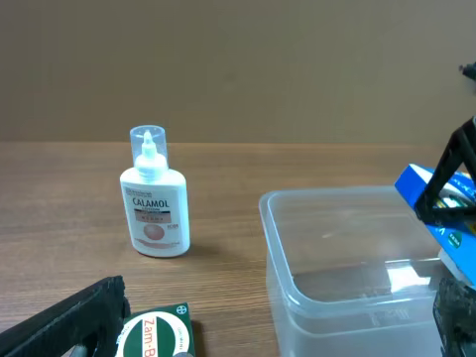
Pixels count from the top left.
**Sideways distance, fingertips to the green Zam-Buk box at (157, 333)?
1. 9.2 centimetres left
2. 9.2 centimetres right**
1.

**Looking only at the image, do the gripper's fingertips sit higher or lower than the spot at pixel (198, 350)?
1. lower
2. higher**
2.

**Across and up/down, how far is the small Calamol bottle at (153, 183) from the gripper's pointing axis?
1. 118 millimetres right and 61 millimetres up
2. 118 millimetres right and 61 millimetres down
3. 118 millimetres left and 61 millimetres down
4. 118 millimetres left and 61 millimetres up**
3.

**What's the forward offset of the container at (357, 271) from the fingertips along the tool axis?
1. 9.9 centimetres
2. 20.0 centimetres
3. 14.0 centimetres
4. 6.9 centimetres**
2.

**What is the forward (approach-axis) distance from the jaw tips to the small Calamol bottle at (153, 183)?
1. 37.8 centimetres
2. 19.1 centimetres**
2.

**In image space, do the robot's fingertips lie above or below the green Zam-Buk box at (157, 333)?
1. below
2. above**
2.

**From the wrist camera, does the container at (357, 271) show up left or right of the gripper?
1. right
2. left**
1.

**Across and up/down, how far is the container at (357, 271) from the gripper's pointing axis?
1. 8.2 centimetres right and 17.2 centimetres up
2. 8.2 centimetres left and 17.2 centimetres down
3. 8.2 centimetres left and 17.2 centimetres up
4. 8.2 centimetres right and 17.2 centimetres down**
4.

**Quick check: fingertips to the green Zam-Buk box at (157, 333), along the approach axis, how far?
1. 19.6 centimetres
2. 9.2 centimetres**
2.

